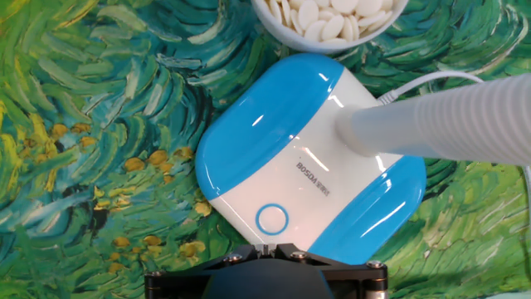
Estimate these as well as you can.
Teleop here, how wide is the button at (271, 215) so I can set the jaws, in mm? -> Something like 26 mm.
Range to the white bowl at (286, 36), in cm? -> Depth: 28.3 cm.
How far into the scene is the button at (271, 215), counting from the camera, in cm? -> Around 30.5 cm.
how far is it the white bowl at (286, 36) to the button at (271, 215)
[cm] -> About 14.1 cm apart.
